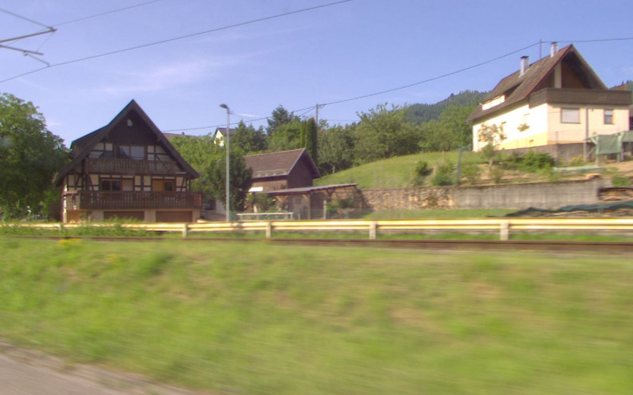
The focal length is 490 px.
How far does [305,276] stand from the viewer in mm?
6536

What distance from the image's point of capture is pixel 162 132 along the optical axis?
126 ft

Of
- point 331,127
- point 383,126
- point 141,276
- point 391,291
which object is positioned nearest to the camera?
point 391,291

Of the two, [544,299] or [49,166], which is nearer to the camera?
[544,299]

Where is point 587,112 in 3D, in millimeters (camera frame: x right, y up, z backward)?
(25413, 7635, -46476)

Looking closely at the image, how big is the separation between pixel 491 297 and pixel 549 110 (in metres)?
45.7

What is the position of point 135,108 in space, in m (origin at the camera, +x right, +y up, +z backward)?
(-14.10, 6.68, -38.12)

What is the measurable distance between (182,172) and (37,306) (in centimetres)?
3334

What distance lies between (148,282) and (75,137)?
118 ft

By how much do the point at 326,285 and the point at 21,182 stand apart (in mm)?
48137

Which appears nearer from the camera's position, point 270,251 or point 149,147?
point 270,251

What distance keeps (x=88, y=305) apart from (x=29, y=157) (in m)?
44.1

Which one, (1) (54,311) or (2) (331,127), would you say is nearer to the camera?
(1) (54,311)

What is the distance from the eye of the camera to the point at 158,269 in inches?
311

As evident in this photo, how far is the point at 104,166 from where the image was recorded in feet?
119

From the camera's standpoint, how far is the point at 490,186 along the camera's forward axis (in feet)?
109

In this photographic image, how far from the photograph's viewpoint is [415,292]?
5.75 metres

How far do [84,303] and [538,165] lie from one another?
36886 millimetres

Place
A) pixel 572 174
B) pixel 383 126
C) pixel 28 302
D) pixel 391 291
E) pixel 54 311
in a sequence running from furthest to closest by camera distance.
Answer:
pixel 383 126, pixel 572 174, pixel 28 302, pixel 54 311, pixel 391 291

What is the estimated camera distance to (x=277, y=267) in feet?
22.3

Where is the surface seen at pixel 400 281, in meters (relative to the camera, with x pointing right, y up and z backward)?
(1.04, -1.01, -6.05)

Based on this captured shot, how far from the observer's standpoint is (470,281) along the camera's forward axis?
5.70 meters

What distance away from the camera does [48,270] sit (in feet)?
27.7
